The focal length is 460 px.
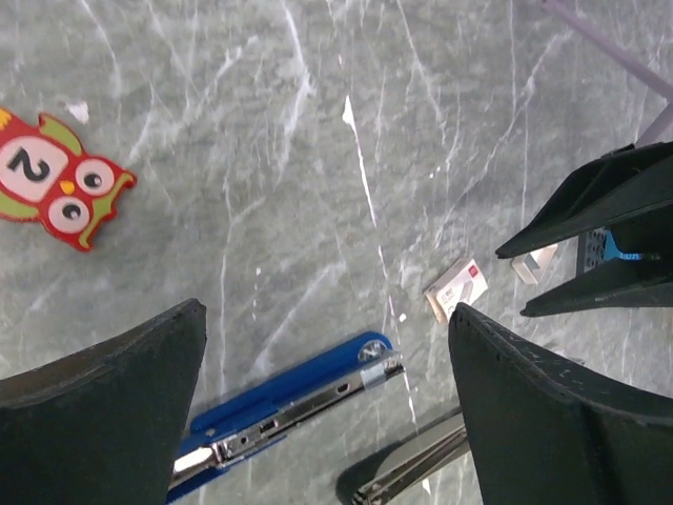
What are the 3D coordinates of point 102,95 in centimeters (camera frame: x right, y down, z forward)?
(-13.1, -8.8, 25.5)

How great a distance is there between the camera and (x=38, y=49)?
240mm

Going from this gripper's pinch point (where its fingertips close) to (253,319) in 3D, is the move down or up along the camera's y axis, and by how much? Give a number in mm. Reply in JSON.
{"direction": "down", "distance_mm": 25}

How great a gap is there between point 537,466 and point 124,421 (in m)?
0.080

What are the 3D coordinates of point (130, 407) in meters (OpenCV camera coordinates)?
(-0.043, 0.033, 0.096)

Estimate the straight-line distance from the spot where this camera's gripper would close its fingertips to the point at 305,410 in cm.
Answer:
16.0

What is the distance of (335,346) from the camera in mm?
331

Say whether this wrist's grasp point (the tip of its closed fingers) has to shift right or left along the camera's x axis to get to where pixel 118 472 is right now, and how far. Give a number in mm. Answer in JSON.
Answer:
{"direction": "left", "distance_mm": 41}

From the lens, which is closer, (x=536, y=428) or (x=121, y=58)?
(x=536, y=428)

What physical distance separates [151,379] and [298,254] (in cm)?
21.4

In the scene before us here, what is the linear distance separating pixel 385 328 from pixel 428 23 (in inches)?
10.29

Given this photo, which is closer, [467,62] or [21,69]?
[21,69]

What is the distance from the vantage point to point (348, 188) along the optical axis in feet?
1.117

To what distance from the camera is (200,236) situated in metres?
0.282

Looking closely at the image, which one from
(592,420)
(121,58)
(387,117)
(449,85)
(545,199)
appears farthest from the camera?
(545,199)

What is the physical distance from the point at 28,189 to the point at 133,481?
0.595 feet

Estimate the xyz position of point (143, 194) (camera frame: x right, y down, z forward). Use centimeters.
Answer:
(-11.2, -3.4, 26.5)

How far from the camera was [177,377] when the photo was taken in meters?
0.122

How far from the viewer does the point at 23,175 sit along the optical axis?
0.220 metres

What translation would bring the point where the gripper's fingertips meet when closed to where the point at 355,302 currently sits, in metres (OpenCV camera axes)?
(0.018, 0.019, 0.192)

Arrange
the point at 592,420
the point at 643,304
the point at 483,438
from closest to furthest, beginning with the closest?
the point at 592,420 → the point at 483,438 → the point at 643,304

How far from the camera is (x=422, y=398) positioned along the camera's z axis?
374mm

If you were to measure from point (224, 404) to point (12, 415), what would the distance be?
236 mm

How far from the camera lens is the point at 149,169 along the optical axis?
26.8 centimetres

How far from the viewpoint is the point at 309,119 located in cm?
32.5

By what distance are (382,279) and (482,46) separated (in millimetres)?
246

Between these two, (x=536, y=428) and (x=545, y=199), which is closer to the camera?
(x=536, y=428)
